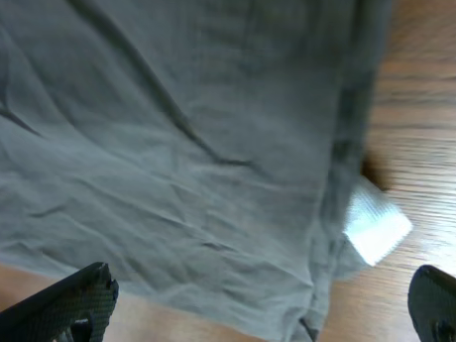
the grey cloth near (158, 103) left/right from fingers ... 4 centimetres left
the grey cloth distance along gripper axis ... 6 centimetres
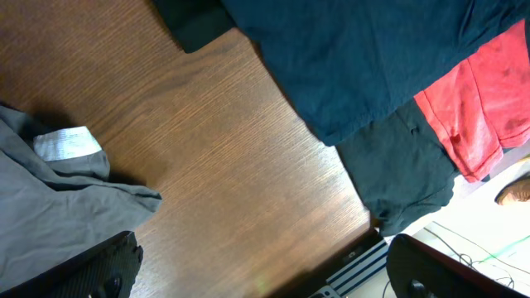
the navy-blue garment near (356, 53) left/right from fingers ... 9 centimetres right
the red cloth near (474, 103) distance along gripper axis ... 24 centimetres
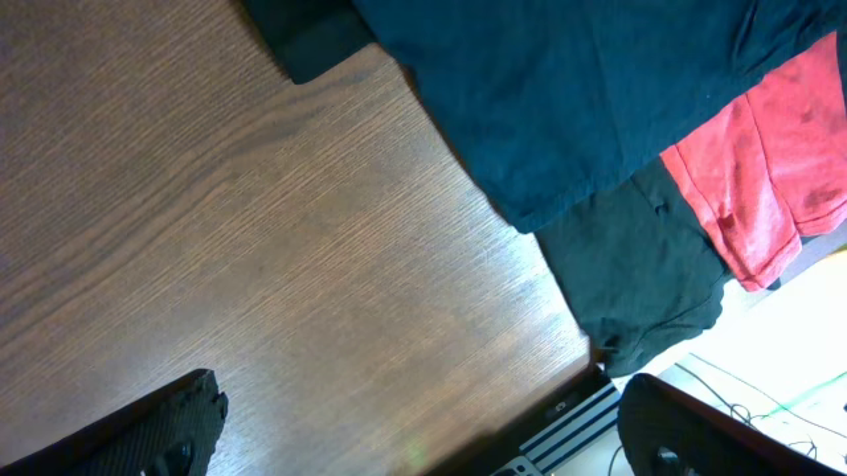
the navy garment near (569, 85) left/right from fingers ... 9 centimetres right
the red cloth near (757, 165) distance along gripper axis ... 24 centimetres
